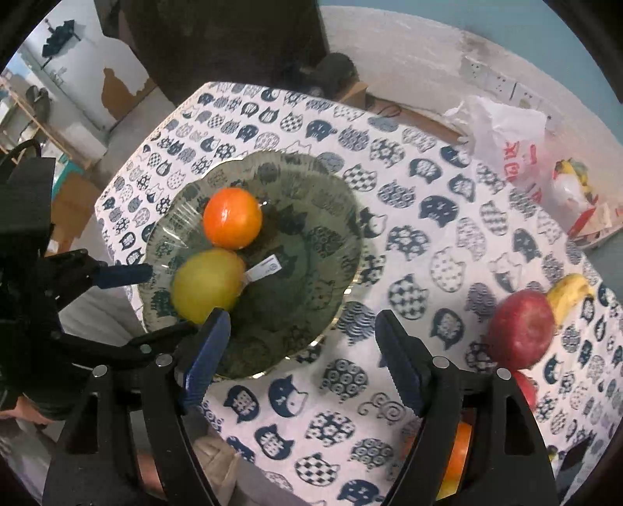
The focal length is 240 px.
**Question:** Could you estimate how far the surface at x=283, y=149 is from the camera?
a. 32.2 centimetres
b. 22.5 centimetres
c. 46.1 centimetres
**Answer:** a

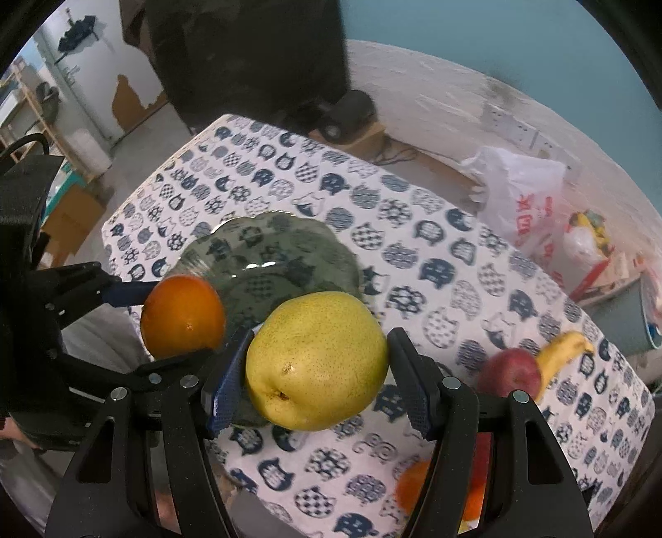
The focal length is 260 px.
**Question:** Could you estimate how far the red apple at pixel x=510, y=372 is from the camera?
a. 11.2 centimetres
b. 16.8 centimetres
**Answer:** b

